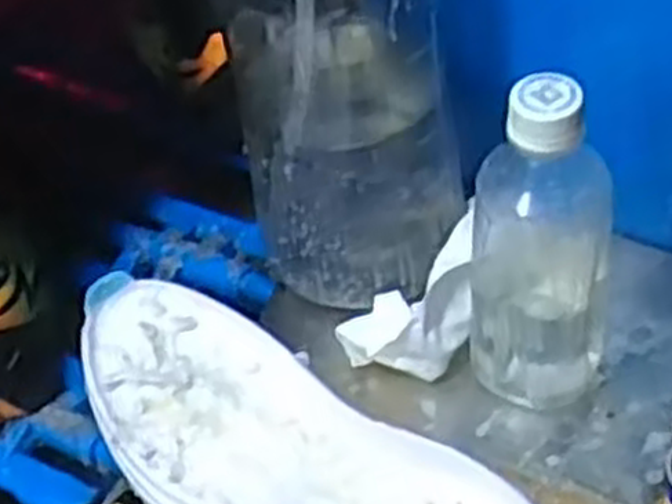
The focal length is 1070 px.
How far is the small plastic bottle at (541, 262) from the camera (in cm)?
49.6
